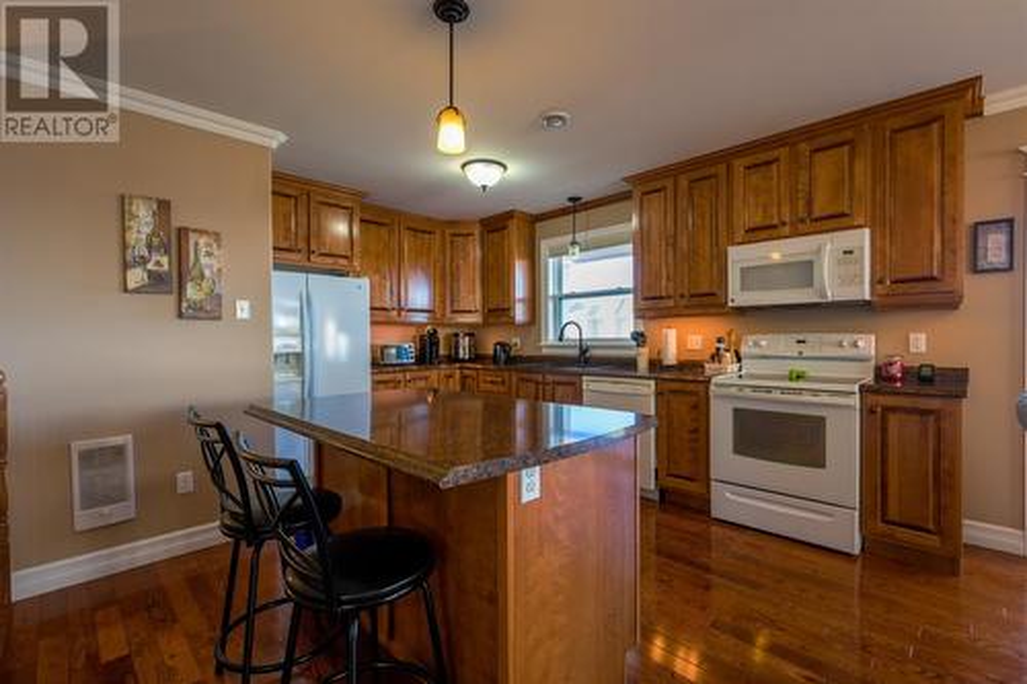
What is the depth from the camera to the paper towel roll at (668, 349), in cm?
384.8
